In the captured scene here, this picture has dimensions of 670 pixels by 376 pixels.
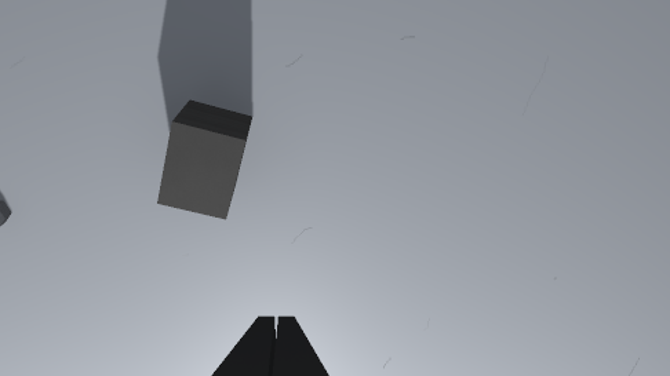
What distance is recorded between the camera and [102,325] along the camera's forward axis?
0.905ft

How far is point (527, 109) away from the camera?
24.0cm

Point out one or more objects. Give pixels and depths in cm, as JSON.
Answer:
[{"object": "block", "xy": [203, 159], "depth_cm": 19.9}]

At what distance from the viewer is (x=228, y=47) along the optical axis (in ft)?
0.71

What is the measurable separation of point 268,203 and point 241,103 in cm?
5.5

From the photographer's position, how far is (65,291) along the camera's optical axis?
0.866ft

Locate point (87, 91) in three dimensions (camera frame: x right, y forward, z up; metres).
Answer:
(-0.118, 0.218, 0.046)

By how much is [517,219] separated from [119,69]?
22.1 centimetres

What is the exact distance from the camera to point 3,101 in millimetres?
217

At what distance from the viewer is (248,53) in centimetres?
21.7

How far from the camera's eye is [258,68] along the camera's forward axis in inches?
8.68

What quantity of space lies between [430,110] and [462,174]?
1.58 inches

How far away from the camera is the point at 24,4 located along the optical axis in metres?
0.20

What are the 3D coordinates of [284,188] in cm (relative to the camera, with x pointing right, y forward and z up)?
(-2.7, 24.8, 0.0)

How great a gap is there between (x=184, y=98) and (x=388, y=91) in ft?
0.33
